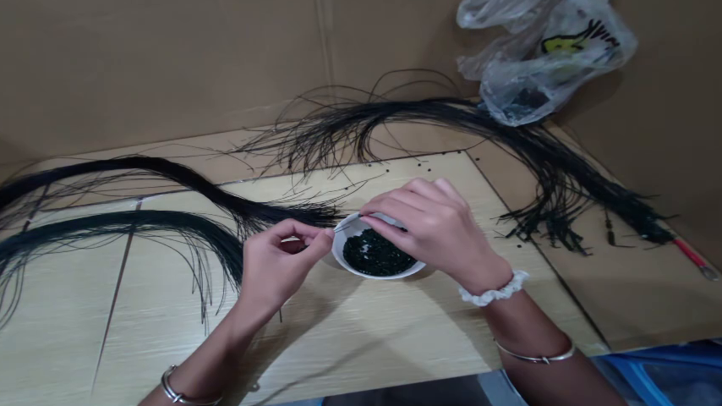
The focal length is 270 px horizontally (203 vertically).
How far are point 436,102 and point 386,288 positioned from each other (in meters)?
0.48

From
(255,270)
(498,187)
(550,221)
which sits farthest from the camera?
(498,187)

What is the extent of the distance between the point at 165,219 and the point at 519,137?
1.963ft

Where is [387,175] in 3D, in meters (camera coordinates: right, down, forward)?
(0.039, -0.054, 0.443)

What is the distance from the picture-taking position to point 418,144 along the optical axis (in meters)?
0.49

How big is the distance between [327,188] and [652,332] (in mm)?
446

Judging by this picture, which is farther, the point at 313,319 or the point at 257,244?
the point at 313,319

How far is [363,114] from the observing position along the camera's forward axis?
552 millimetres

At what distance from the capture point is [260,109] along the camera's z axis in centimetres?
50.8

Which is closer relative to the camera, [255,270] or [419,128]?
[255,270]

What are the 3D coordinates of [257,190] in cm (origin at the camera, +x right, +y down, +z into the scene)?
(-16.5, -2.3, 41.3)

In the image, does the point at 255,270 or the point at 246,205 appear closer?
the point at 255,270

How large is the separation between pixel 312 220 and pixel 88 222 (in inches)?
14.09

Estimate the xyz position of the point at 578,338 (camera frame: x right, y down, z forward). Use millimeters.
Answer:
(228, 191, 272)

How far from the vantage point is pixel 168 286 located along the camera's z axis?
30.4 cm

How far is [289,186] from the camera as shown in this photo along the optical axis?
0.42 m

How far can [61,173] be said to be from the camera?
440mm

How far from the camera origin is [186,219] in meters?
0.38

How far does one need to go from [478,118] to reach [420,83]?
0.13 meters

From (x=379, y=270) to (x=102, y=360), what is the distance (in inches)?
13.68

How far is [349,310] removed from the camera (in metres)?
0.29

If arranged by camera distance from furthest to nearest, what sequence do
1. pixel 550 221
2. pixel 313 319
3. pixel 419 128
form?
pixel 419 128, pixel 550 221, pixel 313 319

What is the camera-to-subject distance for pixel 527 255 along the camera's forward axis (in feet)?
1.13
